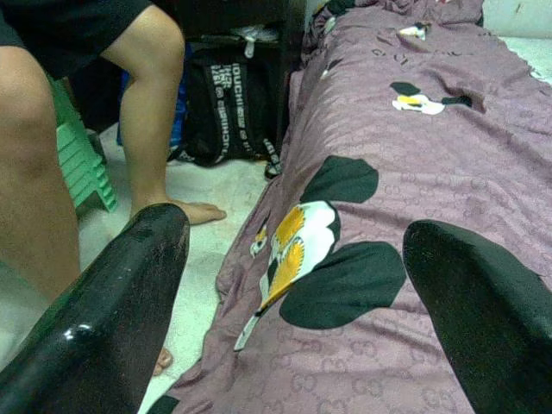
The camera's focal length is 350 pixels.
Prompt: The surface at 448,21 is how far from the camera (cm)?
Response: It's about 101.7 cm away.

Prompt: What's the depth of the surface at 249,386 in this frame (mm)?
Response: Looks like 218 mm.

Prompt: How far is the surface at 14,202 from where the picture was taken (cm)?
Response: Approximately 44.4 cm.

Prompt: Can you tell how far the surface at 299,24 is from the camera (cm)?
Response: It's roughly 108.9 cm from the lens.

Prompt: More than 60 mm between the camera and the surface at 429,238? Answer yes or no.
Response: yes

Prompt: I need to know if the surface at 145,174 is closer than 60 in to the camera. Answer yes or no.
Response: yes

